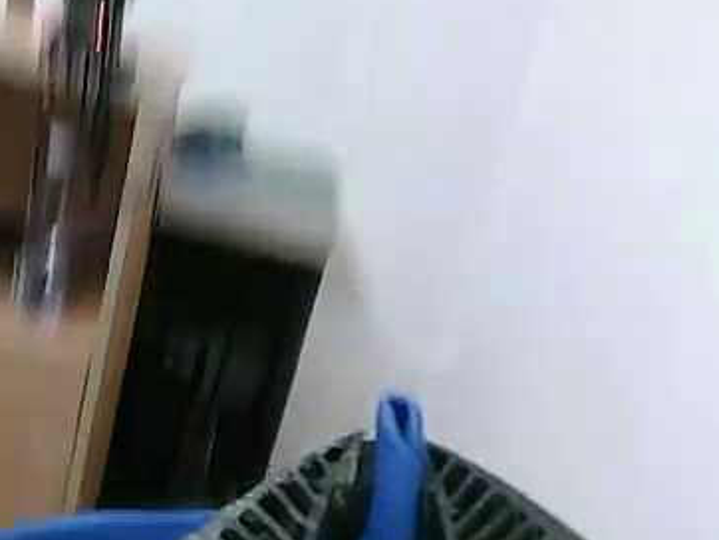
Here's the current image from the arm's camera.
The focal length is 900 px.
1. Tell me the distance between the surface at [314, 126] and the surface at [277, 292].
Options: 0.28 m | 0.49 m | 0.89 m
0.28 m
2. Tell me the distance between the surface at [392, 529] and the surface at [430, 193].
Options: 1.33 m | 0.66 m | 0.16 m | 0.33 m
1.33 m
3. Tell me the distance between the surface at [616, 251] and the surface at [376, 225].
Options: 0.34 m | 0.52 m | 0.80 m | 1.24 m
0.52 m
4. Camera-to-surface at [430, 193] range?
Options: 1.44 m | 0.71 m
1.44 m
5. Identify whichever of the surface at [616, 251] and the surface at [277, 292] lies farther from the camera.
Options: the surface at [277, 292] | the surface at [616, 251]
the surface at [277, 292]
